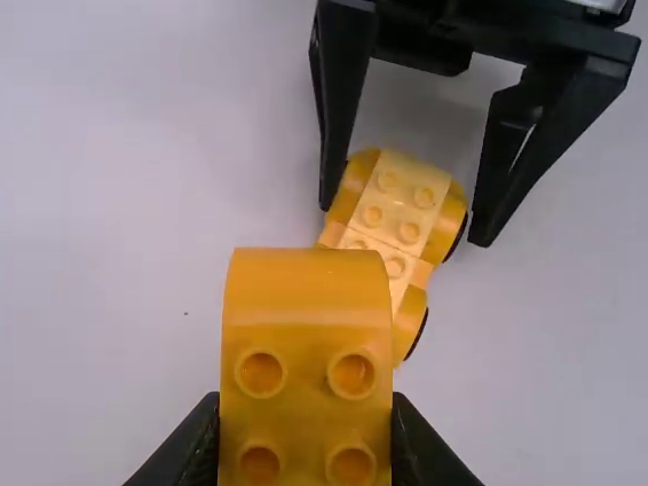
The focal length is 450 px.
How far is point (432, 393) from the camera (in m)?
0.202
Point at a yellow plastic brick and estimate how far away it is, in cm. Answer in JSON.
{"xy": [307, 326], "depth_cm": 8.5}
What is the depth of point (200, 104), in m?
0.237
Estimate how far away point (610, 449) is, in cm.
19.7
